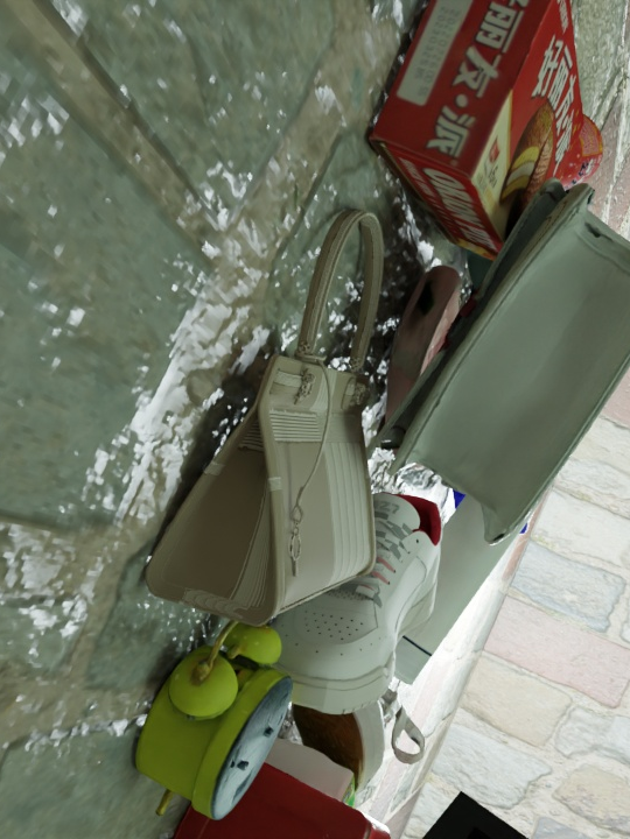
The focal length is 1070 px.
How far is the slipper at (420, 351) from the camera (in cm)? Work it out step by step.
Edge pixels: (459, 273), (377, 438)
Real size across the line of sight ≈ 13.2 cm
Size in pixels = √((459 - 377)² + (438 - 273)²) = 184 px
Depth = focal length × real size / size in pixels = 1070 × 13.2 / 184 = 76.8 cm
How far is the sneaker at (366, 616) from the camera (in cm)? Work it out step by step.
Edge pixels: (439, 516), (293, 703)
Real size across the line of sight ≈ 16.1 cm
Size in pixels = √((439 - 293)² + (703 - 516)²) = 237 px
Depth = focal length × real size / size in pixels = 1070 × 16.1 / 237 = 72.7 cm
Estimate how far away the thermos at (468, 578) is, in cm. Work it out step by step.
Edge pixels: (479, 504), (401, 681)
Real size across the line of sight ≈ 19.0 cm
Size in pixels = √((479 - 401)² + (681 - 504)²) = 193 px
Depth = focal length × real size / size in pixels = 1070 × 19.0 / 193 = 105.3 cm
